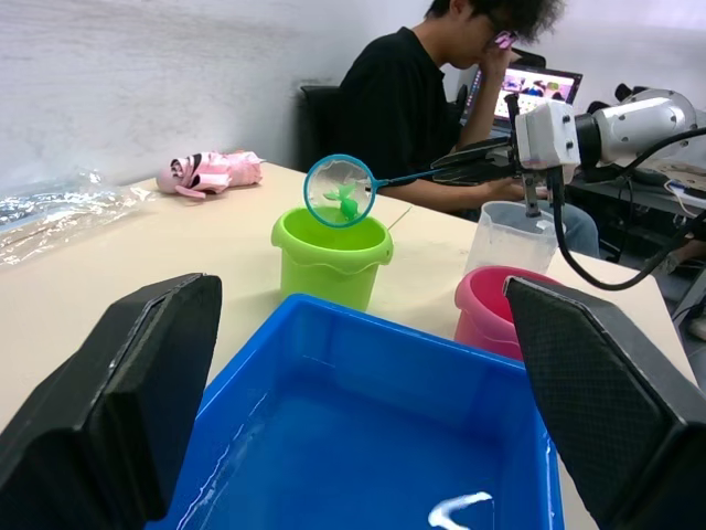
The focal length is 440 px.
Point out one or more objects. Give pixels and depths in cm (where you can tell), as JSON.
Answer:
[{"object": "clear see-through plastic cup", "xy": [514, 237]}, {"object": "laptop", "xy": [537, 91], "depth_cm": 137.0}]

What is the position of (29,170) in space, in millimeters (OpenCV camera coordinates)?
(-405, -116, 552)

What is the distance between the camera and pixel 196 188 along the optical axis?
2.193ft

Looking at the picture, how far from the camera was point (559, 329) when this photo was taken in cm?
7.8

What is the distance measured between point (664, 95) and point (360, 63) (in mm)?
740

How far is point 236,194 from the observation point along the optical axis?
720 millimetres

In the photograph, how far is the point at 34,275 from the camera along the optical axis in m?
0.44

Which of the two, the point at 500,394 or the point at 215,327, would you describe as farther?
the point at 500,394

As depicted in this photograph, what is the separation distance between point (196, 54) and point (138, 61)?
116 mm

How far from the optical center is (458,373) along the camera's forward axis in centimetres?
30.6

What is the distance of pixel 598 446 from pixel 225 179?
0.69m

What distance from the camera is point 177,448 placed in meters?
0.07

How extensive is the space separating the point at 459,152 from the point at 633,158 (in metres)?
0.15

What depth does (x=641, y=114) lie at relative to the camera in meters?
0.37

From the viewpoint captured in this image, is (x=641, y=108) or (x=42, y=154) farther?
(x=42, y=154)

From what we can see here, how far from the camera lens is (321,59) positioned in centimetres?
102.4

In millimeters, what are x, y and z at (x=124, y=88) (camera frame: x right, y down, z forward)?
(-327, -254, 635)

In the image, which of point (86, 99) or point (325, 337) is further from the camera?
point (86, 99)
